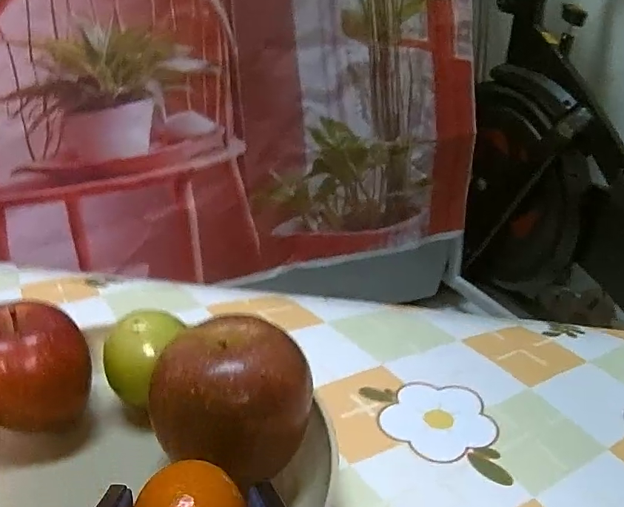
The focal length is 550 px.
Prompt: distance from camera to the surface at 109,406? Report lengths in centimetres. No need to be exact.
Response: Roughly 24 cm

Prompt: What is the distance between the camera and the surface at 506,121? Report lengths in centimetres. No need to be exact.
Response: Roughly 111 cm

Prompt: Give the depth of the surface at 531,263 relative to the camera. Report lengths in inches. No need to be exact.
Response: Roughly 46 in

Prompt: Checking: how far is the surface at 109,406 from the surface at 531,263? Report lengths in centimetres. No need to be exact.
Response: Roughly 109 cm

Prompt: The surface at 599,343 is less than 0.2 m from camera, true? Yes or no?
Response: No

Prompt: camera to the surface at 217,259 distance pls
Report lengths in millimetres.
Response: Roughly 964 mm

